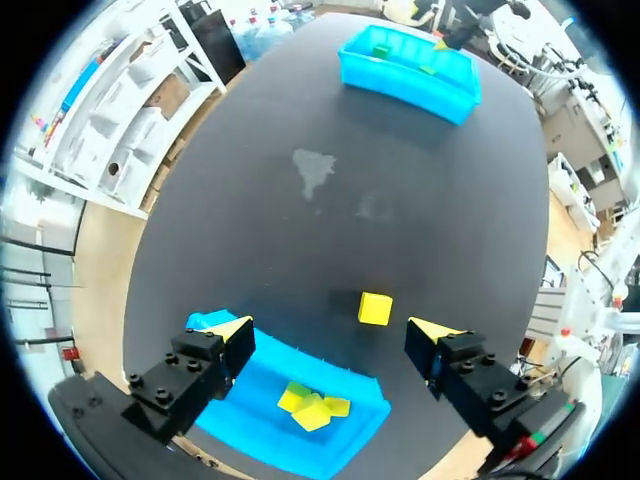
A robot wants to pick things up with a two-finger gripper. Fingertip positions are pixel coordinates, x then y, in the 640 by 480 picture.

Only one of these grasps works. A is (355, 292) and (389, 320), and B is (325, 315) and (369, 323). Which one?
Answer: A

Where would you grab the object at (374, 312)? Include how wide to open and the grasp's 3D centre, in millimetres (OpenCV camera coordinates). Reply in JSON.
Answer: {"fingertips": [[351, 302], [394, 309]], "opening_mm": 52, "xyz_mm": [50, 71, 231]}

